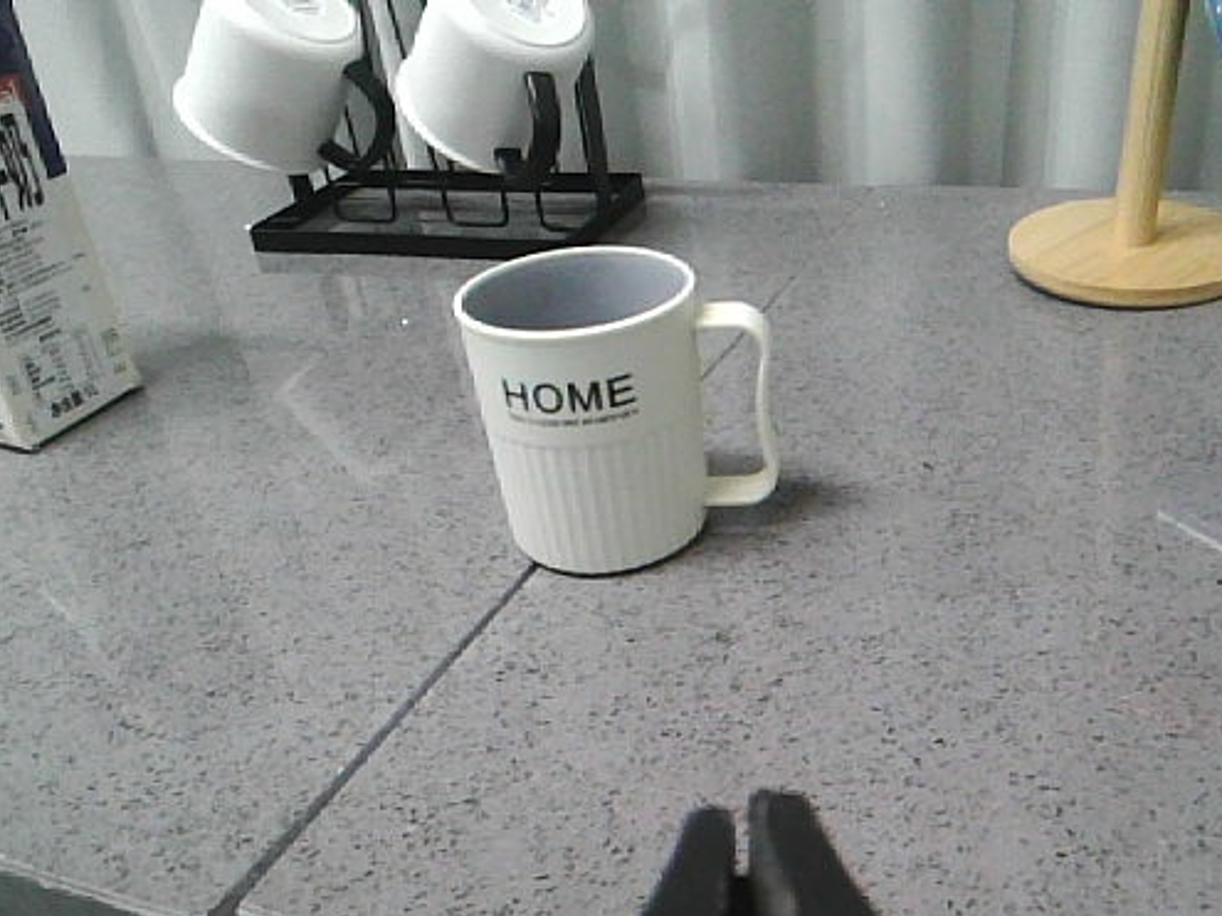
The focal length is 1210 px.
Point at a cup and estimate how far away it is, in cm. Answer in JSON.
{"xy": [581, 334], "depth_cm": 37.2}
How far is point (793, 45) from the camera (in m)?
0.78
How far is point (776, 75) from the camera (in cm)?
78.9
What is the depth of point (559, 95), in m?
0.66
